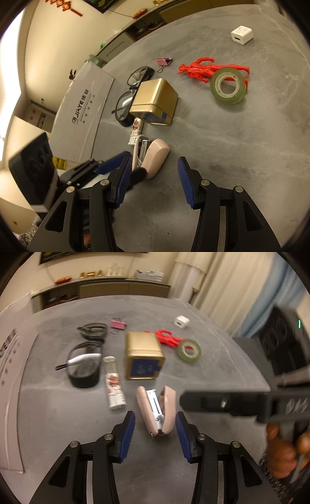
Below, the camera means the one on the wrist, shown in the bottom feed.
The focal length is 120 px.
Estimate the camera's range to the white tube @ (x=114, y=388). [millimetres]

~141 millimetres.

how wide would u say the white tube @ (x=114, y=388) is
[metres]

~0.019 metres.

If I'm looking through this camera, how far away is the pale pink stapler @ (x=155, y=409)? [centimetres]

~12.3 centimetres.

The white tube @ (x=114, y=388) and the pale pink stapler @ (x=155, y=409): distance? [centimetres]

~5.7 centimetres.

